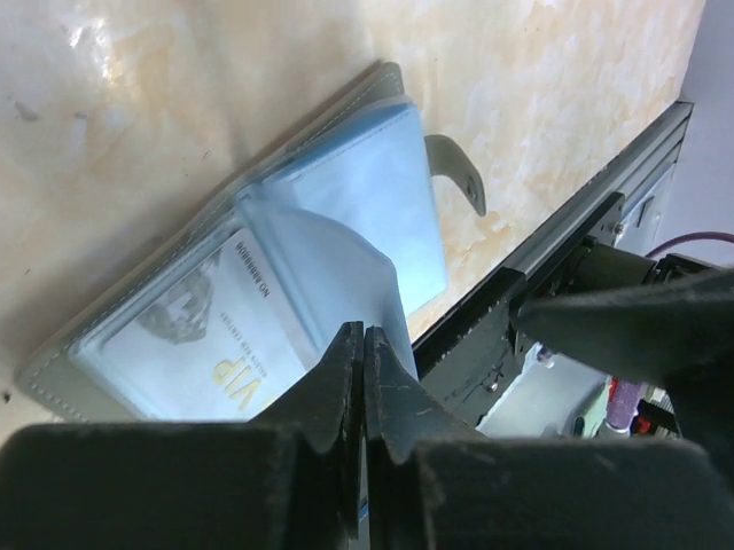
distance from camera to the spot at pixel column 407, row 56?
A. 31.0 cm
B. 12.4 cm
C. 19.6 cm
C
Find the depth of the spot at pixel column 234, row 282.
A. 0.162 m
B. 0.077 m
A
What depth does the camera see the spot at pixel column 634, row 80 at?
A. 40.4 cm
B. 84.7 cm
A
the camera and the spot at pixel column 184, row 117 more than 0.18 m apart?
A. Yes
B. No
B
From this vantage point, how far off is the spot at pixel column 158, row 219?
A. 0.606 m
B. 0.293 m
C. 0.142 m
C
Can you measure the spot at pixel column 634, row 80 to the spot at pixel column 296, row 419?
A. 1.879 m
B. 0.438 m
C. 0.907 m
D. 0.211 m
B
